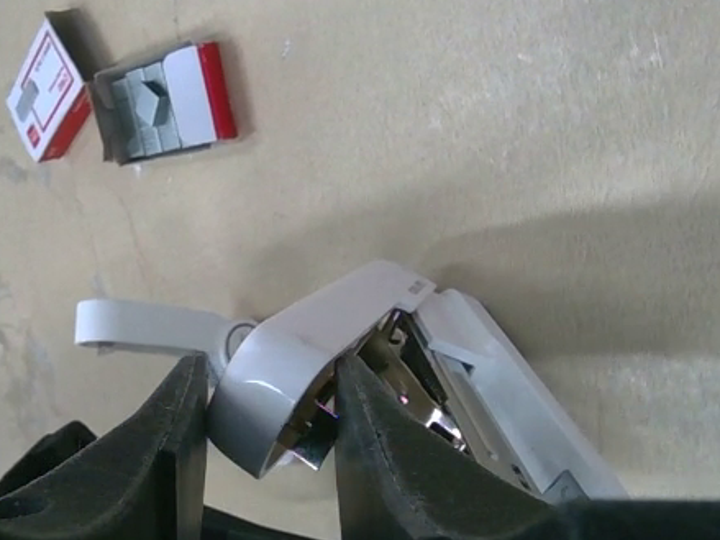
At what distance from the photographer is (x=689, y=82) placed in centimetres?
17.5

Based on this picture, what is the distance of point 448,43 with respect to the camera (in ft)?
0.684

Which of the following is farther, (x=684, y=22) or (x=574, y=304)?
(x=574, y=304)

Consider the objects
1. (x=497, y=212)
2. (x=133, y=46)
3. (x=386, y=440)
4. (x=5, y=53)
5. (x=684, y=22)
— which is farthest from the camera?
(x=5, y=53)

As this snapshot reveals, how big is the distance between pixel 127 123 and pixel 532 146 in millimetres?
170

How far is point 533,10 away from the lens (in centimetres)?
19.2

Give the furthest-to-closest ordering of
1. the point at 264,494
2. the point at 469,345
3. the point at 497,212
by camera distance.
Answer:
the point at 264,494 → the point at 497,212 → the point at 469,345

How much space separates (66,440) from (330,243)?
4.53 inches

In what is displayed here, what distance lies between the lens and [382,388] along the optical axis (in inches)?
4.86

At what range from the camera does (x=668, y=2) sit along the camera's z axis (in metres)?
0.173

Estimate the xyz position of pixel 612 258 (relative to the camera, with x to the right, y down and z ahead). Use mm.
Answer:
(66, -3, 197)

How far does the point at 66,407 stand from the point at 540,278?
13.30 inches

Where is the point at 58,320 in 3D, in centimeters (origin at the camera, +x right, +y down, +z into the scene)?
(-18.1, 3.0, 40.9)

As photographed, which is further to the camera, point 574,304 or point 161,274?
point 161,274

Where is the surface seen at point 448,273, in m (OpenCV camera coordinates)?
(0.027, 0.001, 0.230)

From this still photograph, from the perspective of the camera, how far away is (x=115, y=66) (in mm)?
304

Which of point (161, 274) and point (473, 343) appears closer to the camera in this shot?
point (473, 343)

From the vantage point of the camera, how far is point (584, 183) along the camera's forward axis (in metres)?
0.196

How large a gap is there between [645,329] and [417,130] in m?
0.086

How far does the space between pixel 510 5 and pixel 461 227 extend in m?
0.063

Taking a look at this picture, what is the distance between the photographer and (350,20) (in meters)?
0.226

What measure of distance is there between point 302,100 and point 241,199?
0.171 ft

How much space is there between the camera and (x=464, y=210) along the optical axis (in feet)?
0.723
